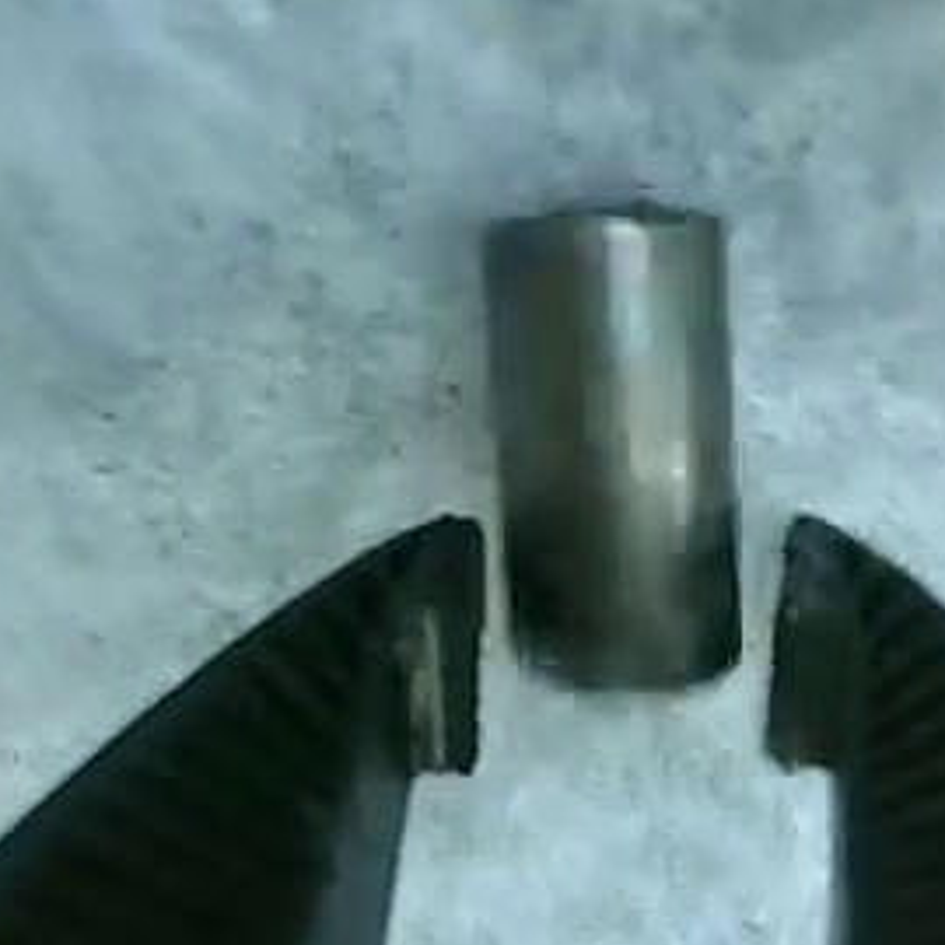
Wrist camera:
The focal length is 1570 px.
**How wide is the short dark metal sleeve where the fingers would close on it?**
1.8 cm

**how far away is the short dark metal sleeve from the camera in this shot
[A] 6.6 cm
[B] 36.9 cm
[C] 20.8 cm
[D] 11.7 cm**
D

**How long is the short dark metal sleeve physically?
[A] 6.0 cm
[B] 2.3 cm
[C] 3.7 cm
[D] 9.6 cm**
C

